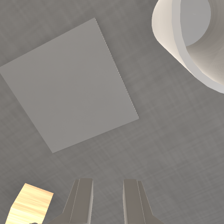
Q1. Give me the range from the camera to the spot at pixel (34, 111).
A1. Roughly 188 millimeters.

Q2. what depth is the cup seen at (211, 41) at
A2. It's 146 millimeters away.

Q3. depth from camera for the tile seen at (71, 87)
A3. Somewhere near 179 millimeters.

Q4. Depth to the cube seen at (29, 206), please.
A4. Approximately 203 millimeters.

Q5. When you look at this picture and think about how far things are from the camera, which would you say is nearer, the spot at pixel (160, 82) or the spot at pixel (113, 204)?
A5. Should be the spot at pixel (160, 82).

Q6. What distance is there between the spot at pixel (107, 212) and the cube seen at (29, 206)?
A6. Straight line: 91 millimeters.

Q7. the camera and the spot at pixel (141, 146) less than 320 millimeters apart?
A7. yep

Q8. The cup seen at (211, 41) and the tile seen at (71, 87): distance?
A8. roughly 119 millimeters

